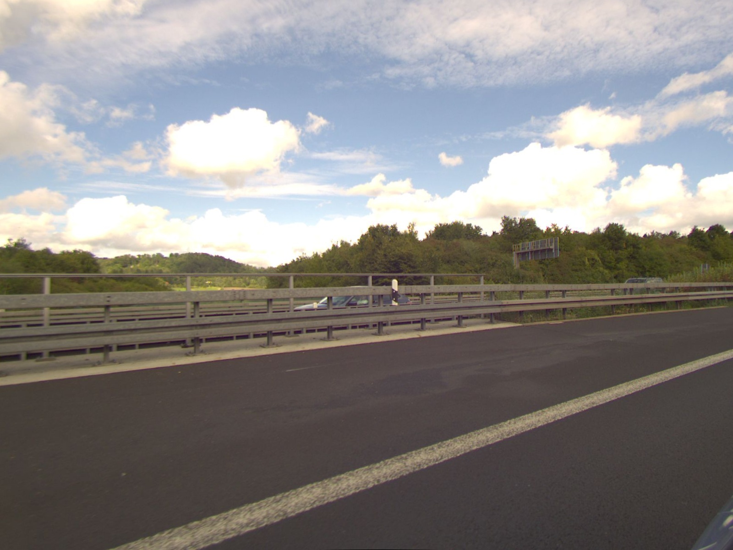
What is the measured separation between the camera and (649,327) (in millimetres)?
11919

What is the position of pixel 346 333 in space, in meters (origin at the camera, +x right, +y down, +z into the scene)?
(-0.43, 1.24, 10.03)

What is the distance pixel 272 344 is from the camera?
8575mm

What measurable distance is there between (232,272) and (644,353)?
309 inches

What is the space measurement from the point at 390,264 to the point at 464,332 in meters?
22.5

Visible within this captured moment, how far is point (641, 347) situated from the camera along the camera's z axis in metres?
8.66

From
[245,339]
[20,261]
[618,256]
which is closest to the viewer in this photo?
[245,339]

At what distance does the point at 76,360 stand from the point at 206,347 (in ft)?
6.39

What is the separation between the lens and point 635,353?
26.1 feet

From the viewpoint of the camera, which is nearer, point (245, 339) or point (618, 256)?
point (245, 339)

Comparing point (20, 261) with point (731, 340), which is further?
point (20, 261)

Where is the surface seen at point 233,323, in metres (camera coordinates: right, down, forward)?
(-2.28, 0.81, 7.90)

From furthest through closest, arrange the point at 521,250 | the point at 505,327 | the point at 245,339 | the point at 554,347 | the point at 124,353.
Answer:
1. the point at 521,250
2. the point at 505,327
3. the point at 245,339
4. the point at 554,347
5. the point at 124,353

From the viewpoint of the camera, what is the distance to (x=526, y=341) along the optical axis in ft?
31.0

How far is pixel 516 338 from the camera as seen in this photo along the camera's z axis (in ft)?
32.1

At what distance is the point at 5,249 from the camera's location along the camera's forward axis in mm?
76196

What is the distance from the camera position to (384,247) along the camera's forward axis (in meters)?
34.8

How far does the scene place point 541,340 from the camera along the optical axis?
31.2ft

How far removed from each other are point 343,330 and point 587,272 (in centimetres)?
7372

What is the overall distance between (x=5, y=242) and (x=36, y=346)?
8868 cm

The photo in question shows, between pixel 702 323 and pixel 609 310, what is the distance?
3.54 metres

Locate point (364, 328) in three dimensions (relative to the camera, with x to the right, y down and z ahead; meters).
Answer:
(-0.04, 1.23, 10.99)

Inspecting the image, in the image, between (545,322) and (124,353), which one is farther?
(545,322)
